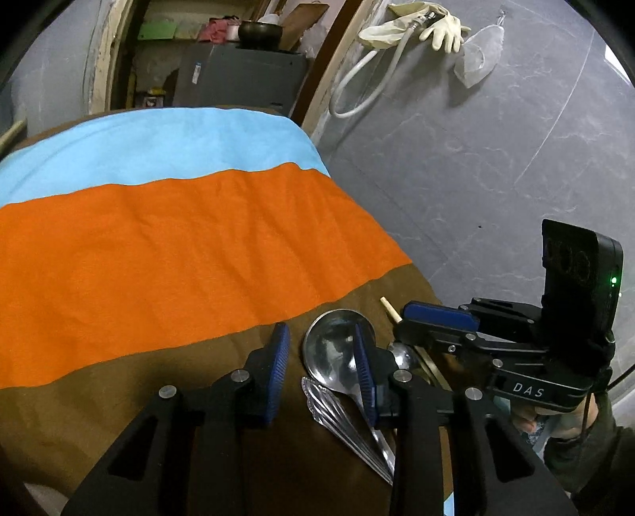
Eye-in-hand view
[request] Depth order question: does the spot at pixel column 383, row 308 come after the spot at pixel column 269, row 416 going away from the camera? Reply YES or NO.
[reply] YES.
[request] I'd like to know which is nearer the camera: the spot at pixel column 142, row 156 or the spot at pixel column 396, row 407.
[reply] The spot at pixel column 396, row 407.
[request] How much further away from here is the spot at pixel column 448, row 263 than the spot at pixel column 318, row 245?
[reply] Approx. 0.468 metres.
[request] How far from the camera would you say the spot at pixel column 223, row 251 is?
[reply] Approx. 0.153 metres.
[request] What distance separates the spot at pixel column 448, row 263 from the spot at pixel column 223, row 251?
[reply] Approx. 0.679 metres.
